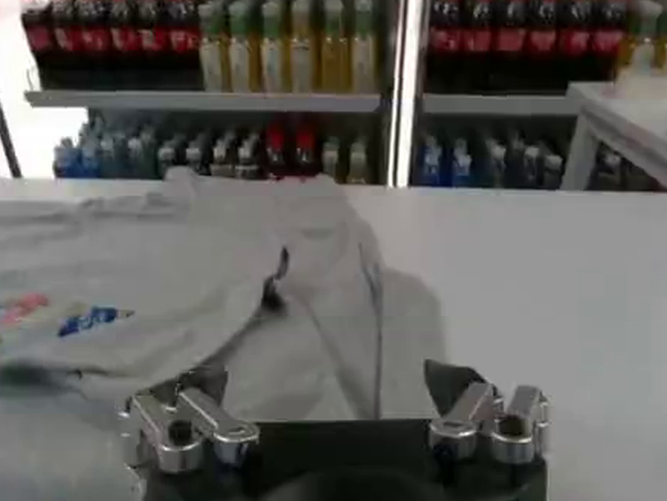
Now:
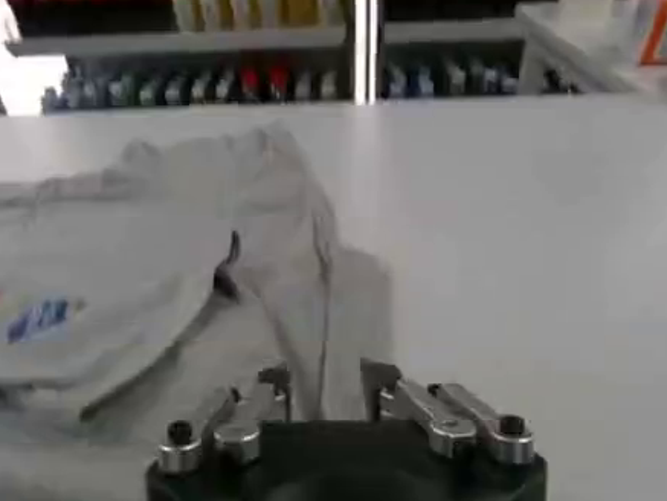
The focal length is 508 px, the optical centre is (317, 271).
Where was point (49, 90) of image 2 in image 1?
[65, 141]
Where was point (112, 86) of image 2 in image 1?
[130, 141]
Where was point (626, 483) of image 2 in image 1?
out of view
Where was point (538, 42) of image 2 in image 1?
[596, 122]
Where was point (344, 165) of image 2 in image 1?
[409, 272]
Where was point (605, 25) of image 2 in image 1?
out of view
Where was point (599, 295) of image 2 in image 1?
out of view
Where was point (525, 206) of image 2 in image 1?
out of view
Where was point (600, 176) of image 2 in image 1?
out of view
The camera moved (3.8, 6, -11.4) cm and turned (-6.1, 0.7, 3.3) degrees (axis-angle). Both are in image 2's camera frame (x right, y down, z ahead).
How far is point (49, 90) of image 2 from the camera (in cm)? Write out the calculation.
In image 1: (65, 141)
Lens distortion: small
Corrected for the turn = (65, 141) rotated by (6.1, -0.7, -3.3) degrees = (40, 96)
Parallax in x = 40 − 49 = -9 px, too small to triangulate
Depth by eye ≈ 148.5 cm
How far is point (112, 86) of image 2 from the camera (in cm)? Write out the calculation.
In image 1: (130, 141)
Lens distortion: small
Corrected for the turn = (130, 141) rotated by (6.1, -0.7, -3.3) degrees = (108, 93)
Parallax in y = 93 − 86 = 7 px, too small to triangulate
Depth by eye ≈ 141.4 cm
